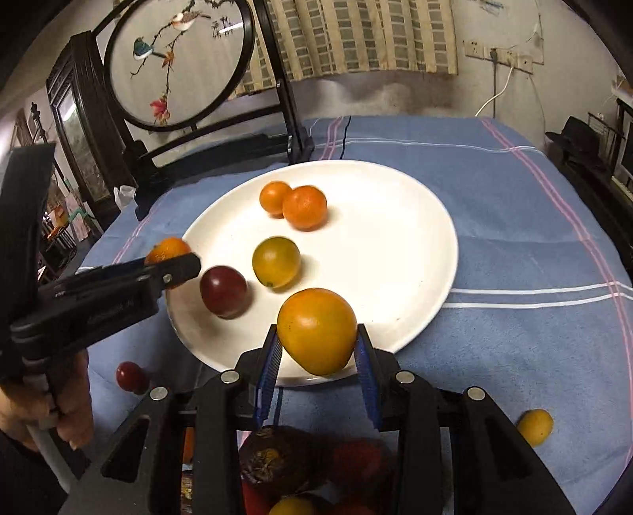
### Estimate the camera's range to the white plate at (x=396, y=222). Round it.
Looking through the camera, the white plate at (x=396, y=222) is about 22 cm away.

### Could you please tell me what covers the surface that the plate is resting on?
A blue cloth with stripes.

### Estimate how far from the lens pixel (x=192, y=269) is. Round it.
The distance between the lens and pixel (x=192, y=269) is 16 cm.

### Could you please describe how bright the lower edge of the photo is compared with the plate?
Darker and more shadowed.

### Out of the yellow-orange fruit at (x=317, y=331) and the green-yellow fruit at (x=276, y=262), which one is the farther away?
Comparing how far the yellow-orange fruit at (x=317, y=331) and the green-yellow fruit at (x=276, y=262) are from the camera, the farther is the green-yellow fruit.

### Compare pixel (x=298, y=332) with the small red fruit at (x=131, y=376): which one is closer to the camera?
Between pixel (x=298, y=332) and the small red fruit at (x=131, y=376), the one more in the foreground is pixel (x=298, y=332).

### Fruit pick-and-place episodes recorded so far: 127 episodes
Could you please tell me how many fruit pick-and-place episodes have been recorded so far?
So far, 127 episodes have been recorded.

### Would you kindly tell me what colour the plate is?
The plate is white.

